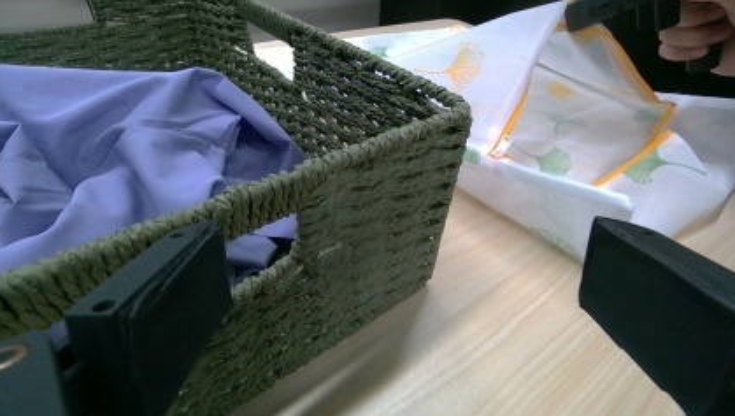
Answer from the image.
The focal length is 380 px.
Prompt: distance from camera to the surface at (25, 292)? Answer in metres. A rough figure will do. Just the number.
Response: 0.09

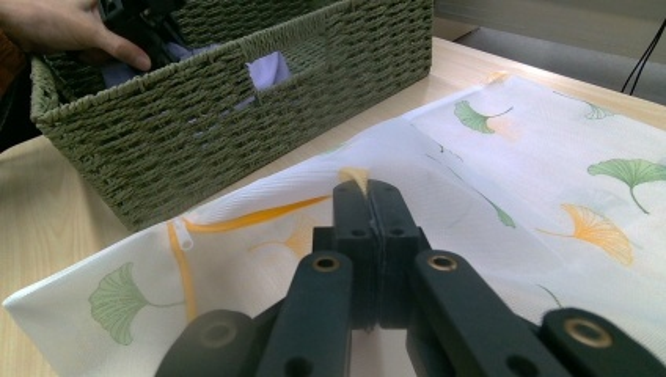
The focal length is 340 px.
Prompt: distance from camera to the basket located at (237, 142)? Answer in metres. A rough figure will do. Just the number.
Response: 0.31

